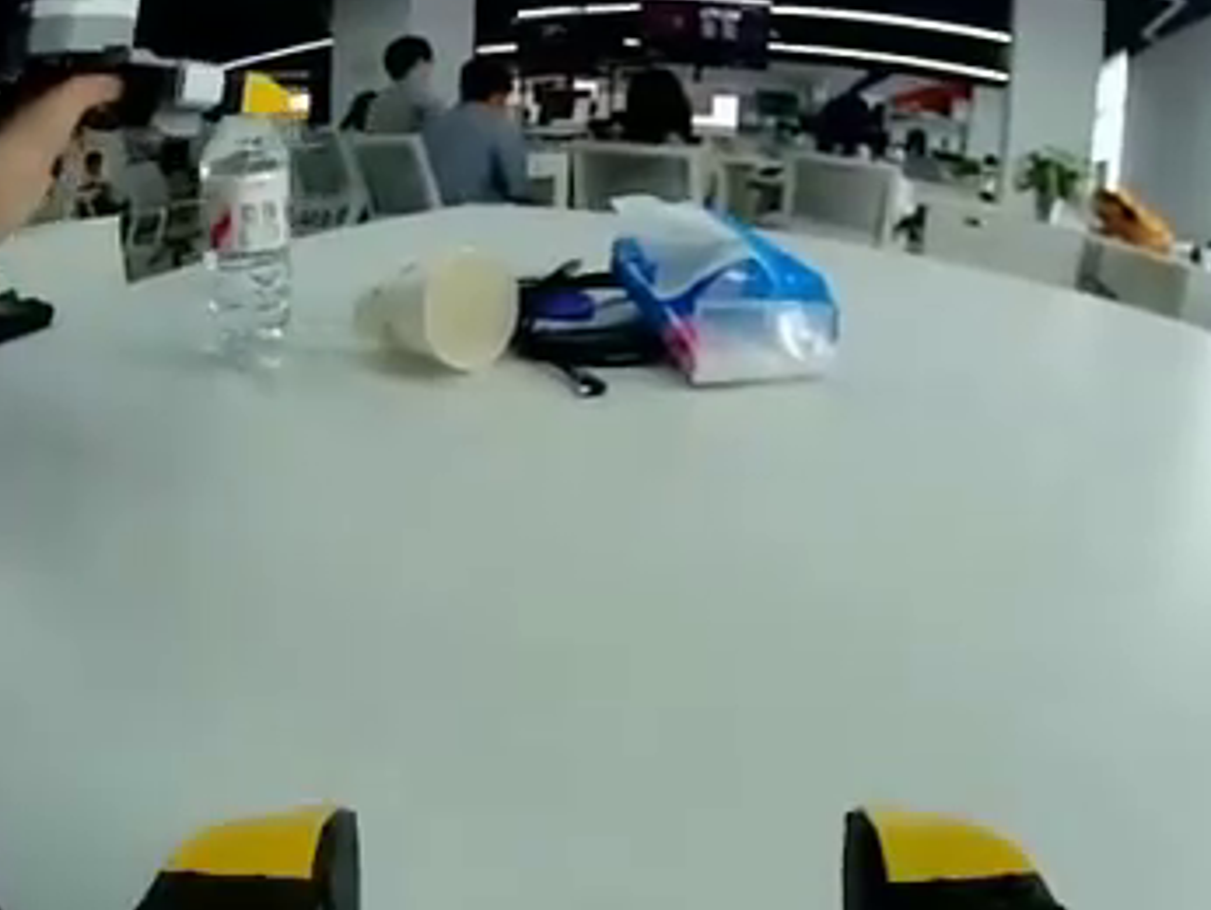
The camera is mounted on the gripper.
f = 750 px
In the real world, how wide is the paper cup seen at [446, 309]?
0.085 meters

